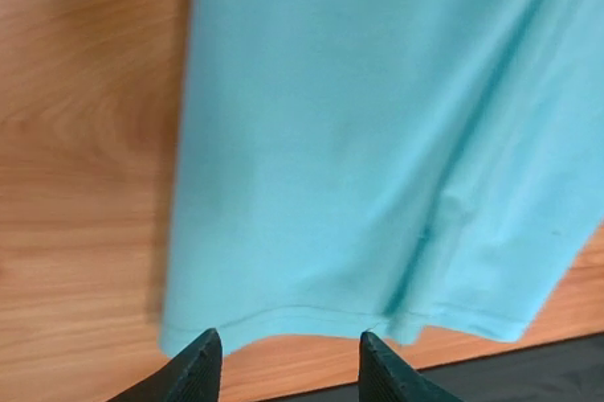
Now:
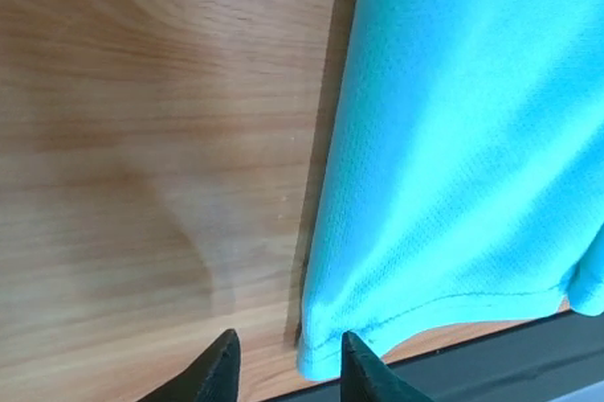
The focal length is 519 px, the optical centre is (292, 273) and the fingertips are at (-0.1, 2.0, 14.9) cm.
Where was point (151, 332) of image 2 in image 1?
[128, 345]
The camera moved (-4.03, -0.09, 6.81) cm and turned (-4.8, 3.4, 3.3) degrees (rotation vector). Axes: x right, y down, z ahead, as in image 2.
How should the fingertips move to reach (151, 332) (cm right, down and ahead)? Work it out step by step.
Same point in image 1: (128, 345)
Lens distortion: small
Corrected for the turn = (128, 345) rotated by (4.8, -3.4, -3.3) degrees = (98, 312)
Disparity in x = 98 - 151 = -53 px
Pixels from centre = 98 - 292 = -194 px
Depth = (focal length * move right - pixels from centre * move ahead) / disparity = (519 * (-4.03) - (-194) * 6.81) / (-53) = (-2091.57 - (-1321.14)) / (-53) = -770.43 / (-53) = 14.5 cm
Right of the camera = (x - centre x) * depth / focal length = (151 - 292) * 14.5 / 519 = -3.9 cm
Down from the camera = (y - centre y) * depth / focal length = (332 - 273) * 14.5 / 519 = 1.6 cm
Offset = (right, down, depth) - fingertips = (-3.9, 1.6, 14.5) - (-0.1, 2.0, 14.9) = (-3.8, -0.4, -0.4) cm
Between the fingers? maybe
